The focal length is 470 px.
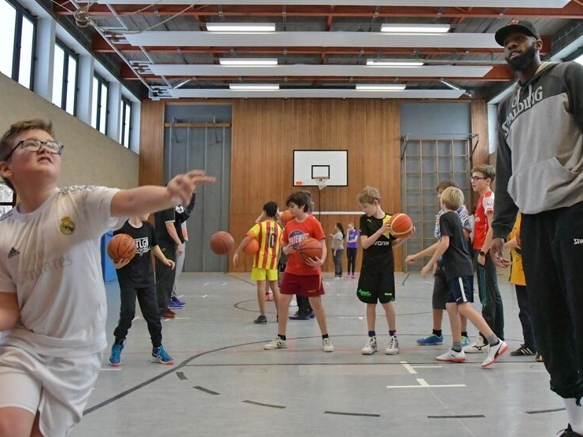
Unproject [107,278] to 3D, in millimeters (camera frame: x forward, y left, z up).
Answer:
(13402, 5310, -1735)

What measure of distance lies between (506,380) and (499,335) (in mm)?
1078

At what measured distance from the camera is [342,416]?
2.77m

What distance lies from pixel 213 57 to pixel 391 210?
7.98 metres

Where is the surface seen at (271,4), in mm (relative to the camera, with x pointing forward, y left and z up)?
(10573, 464, 4789)

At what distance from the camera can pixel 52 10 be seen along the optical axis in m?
10.9

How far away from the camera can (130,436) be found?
239 centimetres

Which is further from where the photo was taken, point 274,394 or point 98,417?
point 274,394

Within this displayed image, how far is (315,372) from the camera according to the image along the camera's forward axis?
12.5 feet

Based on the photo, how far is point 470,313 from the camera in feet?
13.4

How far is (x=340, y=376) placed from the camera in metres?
3.72

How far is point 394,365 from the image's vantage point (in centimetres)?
410

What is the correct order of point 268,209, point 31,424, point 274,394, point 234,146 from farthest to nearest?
point 234,146
point 268,209
point 274,394
point 31,424

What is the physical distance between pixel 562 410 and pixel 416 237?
48.4 feet

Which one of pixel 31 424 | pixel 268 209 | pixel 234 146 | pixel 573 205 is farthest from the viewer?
pixel 234 146

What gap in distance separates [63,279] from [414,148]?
56.7 feet

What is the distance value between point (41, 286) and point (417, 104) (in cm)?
1786

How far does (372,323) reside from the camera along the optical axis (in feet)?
14.9

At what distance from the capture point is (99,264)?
63.7 inches

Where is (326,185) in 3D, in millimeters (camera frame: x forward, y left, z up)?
(17116, -1253, 1200)

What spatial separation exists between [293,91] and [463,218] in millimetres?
12164

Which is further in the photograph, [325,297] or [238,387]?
[325,297]

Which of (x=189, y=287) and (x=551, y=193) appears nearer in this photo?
(x=551, y=193)
